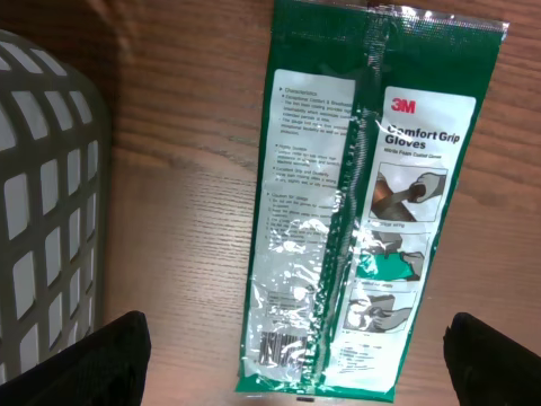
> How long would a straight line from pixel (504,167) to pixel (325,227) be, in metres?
0.133 m or so.
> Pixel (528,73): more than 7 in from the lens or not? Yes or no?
yes
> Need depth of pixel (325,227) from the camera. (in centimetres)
25.4 cm or so.
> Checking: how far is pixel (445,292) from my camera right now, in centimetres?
Roughly 28.3 cm from the viewpoint.
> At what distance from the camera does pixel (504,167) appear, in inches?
Its depth is about 9.7 in.
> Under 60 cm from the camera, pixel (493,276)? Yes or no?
yes
